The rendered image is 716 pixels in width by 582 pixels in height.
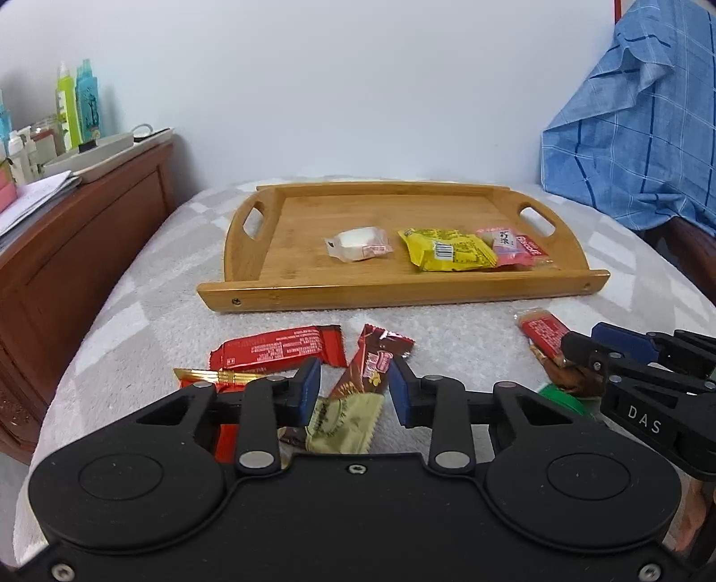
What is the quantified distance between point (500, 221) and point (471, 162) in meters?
0.345

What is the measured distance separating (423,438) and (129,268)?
1.341 feet

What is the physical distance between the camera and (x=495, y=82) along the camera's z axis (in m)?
0.581

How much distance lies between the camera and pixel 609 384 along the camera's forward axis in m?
0.125

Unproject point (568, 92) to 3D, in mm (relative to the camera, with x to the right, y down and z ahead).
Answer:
(509, -456, 585)

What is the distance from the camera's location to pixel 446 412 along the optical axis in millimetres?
80

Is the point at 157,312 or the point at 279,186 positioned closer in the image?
the point at 157,312

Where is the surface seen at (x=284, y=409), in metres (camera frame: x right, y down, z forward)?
(-0.022, 0.039, 0.096)

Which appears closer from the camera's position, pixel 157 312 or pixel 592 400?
pixel 592 400

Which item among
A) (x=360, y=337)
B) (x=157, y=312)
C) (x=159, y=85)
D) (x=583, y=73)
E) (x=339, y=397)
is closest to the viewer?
(x=339, y=397)

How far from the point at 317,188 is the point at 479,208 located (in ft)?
0.753

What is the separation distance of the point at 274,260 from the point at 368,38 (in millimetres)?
502

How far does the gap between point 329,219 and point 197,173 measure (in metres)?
0.422

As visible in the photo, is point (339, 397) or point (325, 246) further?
point (325, 246)

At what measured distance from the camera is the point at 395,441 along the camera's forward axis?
0.588ft

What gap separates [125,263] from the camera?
0.401 metres

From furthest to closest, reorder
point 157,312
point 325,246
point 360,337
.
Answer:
1. point 325,246
2. point 157,312
3. point 360,337

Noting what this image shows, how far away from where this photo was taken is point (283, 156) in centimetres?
64.2

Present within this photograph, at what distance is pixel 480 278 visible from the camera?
0.262 metres

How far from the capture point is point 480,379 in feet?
0.703

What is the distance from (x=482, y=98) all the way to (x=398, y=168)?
0.816 ft

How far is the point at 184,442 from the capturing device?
0.060 meters

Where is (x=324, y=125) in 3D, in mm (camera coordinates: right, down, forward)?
(-65, -314, 616)
